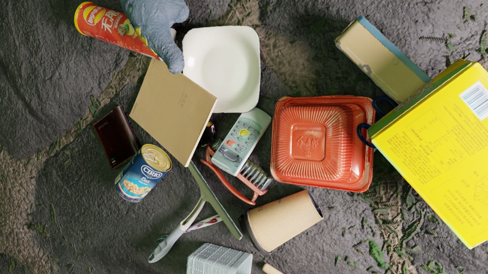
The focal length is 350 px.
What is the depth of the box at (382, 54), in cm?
55.0
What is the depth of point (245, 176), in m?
0.65
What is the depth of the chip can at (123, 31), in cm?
72.4
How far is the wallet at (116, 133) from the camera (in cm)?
80.2
